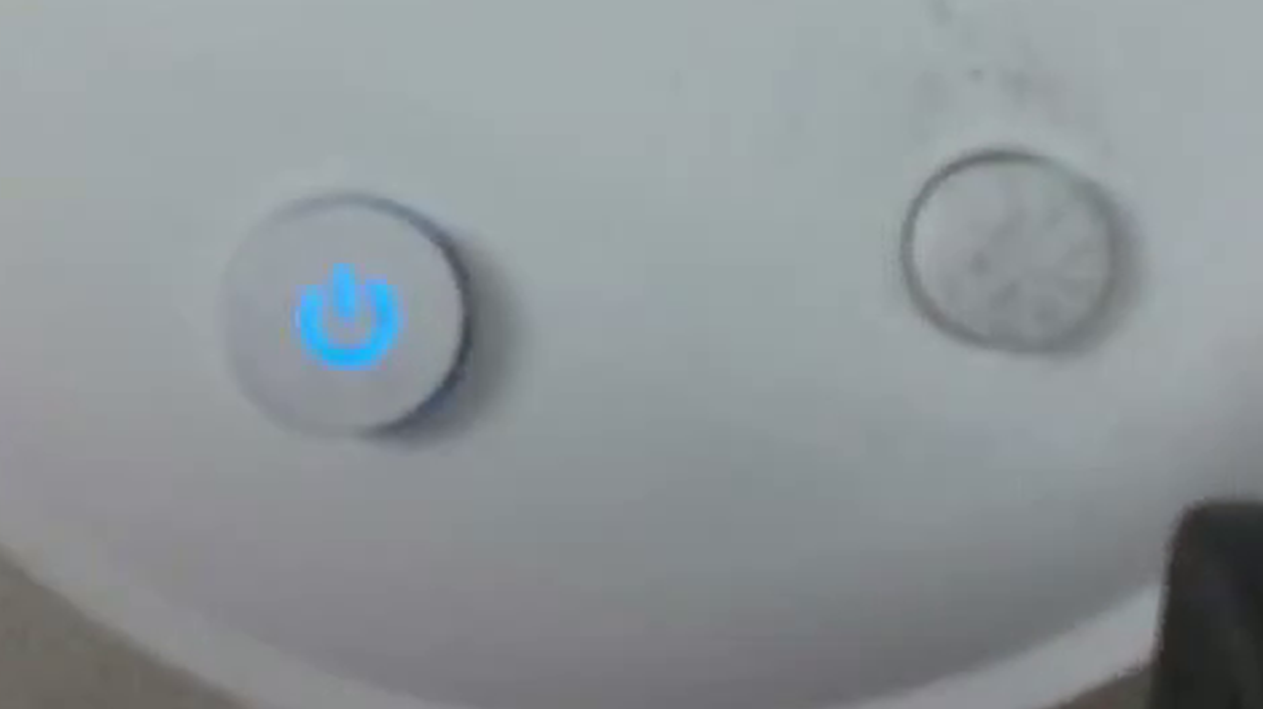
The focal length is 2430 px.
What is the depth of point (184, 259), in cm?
15.9
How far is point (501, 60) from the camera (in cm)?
15.8
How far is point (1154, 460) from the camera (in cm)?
15.5
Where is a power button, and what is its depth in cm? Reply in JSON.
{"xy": [339, 269], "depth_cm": 15.6}
